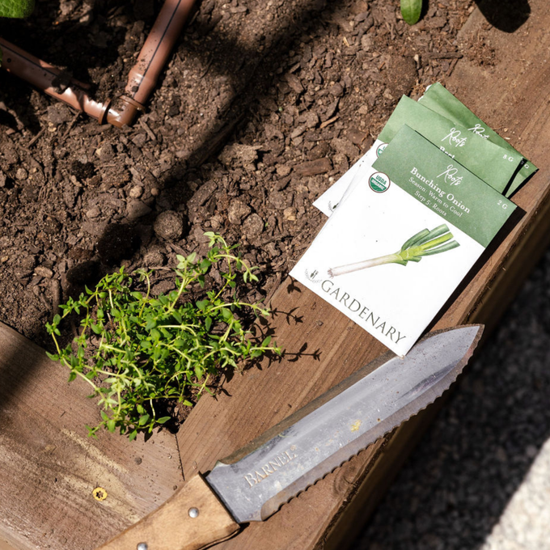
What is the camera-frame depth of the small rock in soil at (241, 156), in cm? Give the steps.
Edge pixels: (220, 153), (258, 157)
Physical size across the line of sight: about 2.4 cm
Apparent size = sqrt((258 - 220)^2 + (157 - 153)^2) = 38 px
Focal length: about 910 px
Distance from the camera = focal length * physical size / apparent size = 910 * 2.4 / 38 = 57.5 cm
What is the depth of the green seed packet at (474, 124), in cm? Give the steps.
Edge pixels: (427, 87), (522, 184)
Physical size across the line of sight: about 8.4 cm
Apparent size = sqrt((522 - 427)^2 + (184 - 87)^2) = 136 px
Distance from the camera = focal length * physical size / apparent size = 910 * 8.4 / 136 = 56.2 cm
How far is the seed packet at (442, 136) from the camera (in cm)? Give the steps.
Edge pixels: (314, 201), (512, 175)
Physical size across the line of sight: about 12.2 cm
Apparent size = sqrt((512 - 314)^2 + (201 - 175)^2) = 200 px
Distance from the camera = focal length * physical size / apparent size = 910 * 12.2 / 200 = 55.5 cm
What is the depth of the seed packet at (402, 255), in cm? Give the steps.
Edge pixels: (460, 163), (347, 317)
Physical size across the line of sight: about 11.6 cm
Apparent size = sqrt((460 - 347)^2 + (317 - 163)^2) = 191 px
Distance from the camera = focal length * physical size / apparent size = 910 * 11.6 / 191 = 55.3 cm
